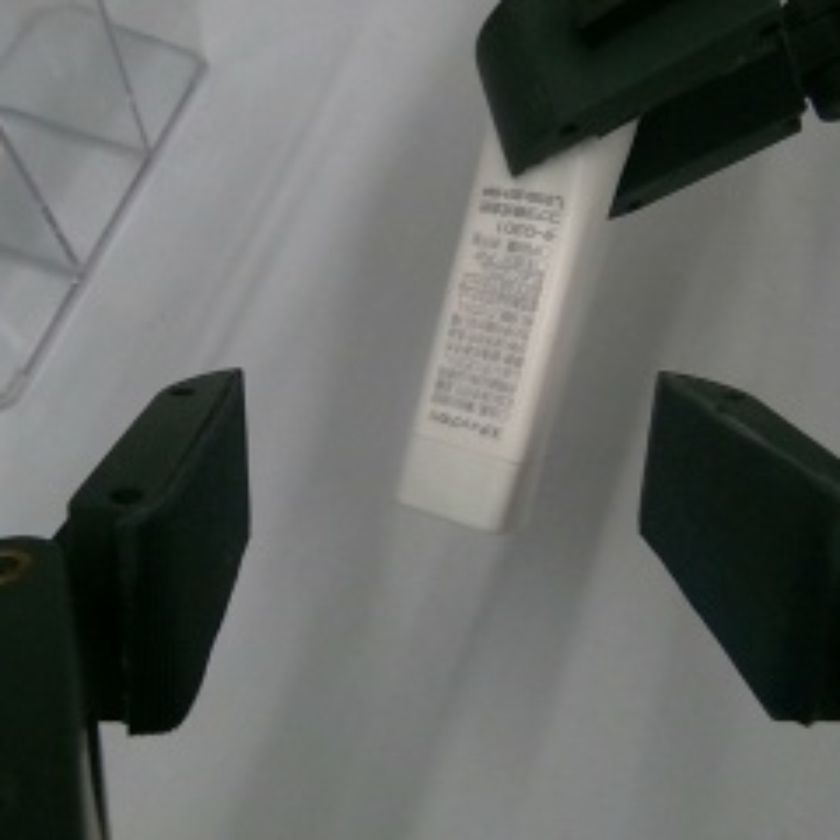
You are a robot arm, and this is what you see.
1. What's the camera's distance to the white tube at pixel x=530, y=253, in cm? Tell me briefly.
The camera is 11.6 centimetres from the white tube at pixel x=530, y=253.
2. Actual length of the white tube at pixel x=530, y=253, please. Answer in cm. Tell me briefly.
Around 5.8 centimetres, longest side.
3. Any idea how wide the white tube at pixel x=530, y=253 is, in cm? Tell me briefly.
Best guess: 2.0 centimetres.
